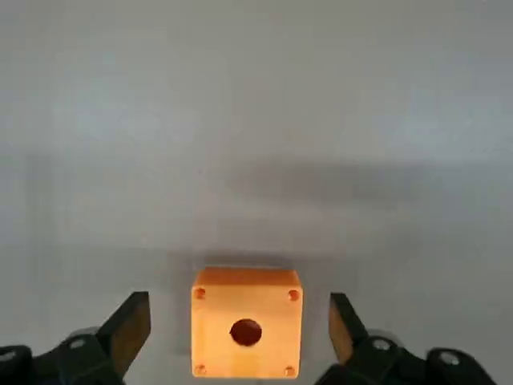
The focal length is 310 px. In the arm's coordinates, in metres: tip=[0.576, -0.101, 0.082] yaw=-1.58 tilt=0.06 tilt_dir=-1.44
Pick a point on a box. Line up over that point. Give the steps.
Box: at (245, 334)
Spot straight below the gripper: (242, 250)
Error right in the picture: about 0.001 m
Error up in the picture: about -0.054 m
Picture right, in the arm's axes = (cos(yaw), sin(yaw)) = (cos(-1.58), sin(-1.58)) = (-0.009, -1.000)
Picture up, in the arm's axes = (-sin(yaw), cos(yaw)) = (1.000, -0.009)
Move = error right * picture right + error up * picture up = 0.001 * (-0.009, -1.000) + (-0.054) * (1.000, -0.009) = (-0.054, -0.001) m
Target = tip + move = (0.576, -0.101) + (-0.054, -0.001) = (0.522, -0.102) m
Distance to move = sqrt((-0.054)^2 + (-0.001)^2) = 0.054 m
Lined up already (within 0.02 m)? 0.054 >= 0.02, so no
